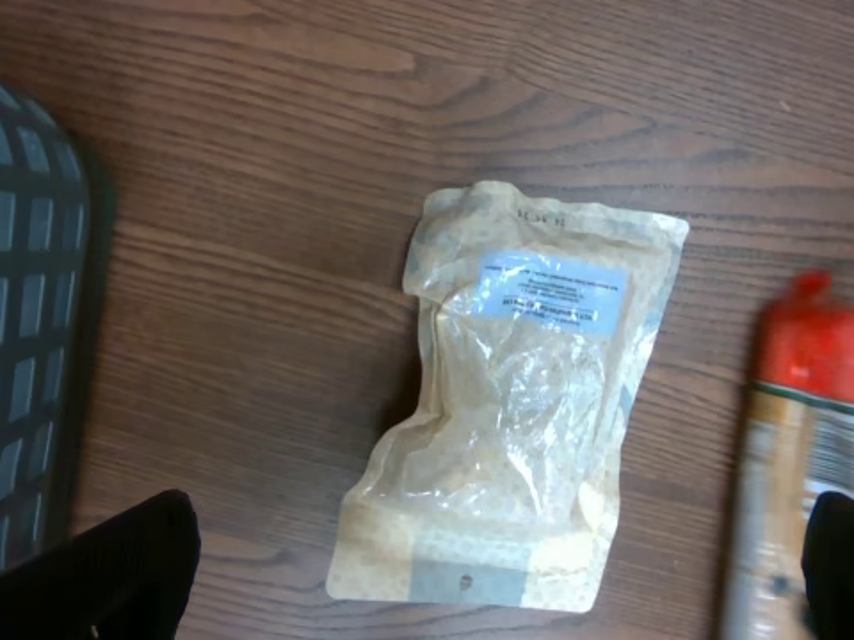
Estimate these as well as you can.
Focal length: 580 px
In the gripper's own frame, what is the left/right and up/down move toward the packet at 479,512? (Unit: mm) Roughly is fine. 6 mm to the left, 145 mm down
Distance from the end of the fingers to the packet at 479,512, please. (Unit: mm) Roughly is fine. ~209 mm
